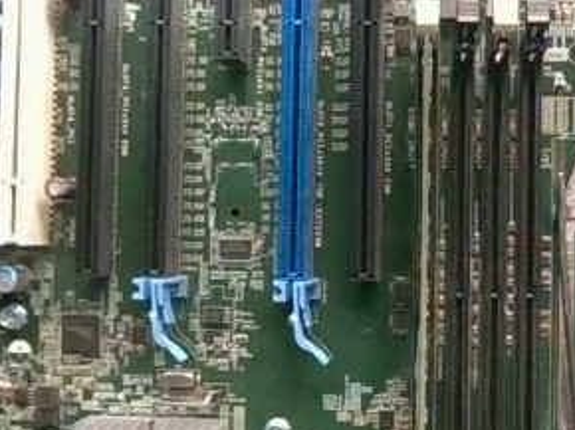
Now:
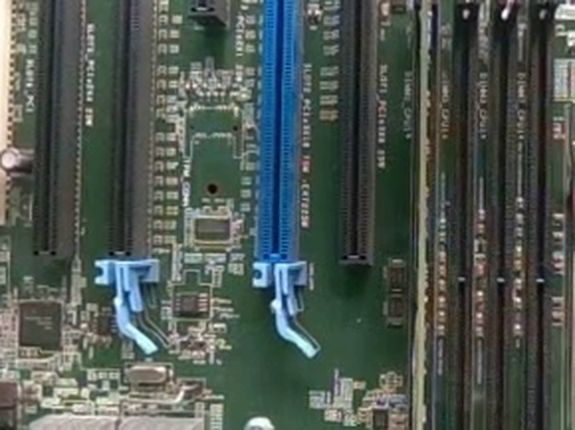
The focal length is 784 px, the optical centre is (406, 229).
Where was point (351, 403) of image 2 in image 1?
[360, 405]
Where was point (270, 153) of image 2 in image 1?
[287, 181]
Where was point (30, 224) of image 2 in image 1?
[73, 245]
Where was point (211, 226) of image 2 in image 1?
[234, 247]
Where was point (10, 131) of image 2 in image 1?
[54, 161]
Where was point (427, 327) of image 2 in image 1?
[428, 338]
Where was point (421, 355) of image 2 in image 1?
[423, 363]
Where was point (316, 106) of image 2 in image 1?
[328, 138]
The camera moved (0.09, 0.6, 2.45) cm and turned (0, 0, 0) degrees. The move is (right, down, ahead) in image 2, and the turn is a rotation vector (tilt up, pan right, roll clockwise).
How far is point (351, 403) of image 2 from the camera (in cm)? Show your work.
Same point in image 1: (360, 405)
Lens distortion: small
With the camera's turn undone = (360, 405) rotated by (0, 0, 0) degrees = (360, 405)
Shift in x = 360 - 351 = 9 px, too small to triangulate
Depth by eye ~ 21.0 cm
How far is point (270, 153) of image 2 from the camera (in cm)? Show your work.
Same point in image 1: (287, 181)
Lens distortion: small
With the camera's turn undone = (287, 181) rotated by (0, 0, 0) degrees = (287, 181)
Shift in y = 181 - 153 = 28 px
Pixels from centre = 181 - 229 = -48 px
Depth = (focal length * move down - pixels from centre * move ahead) / shift = (784 * 0.6 - (-48) * 2.45) / 28 = (470.4 - (-117.6)) / 28 = 588 / 28 = 21.0 cm
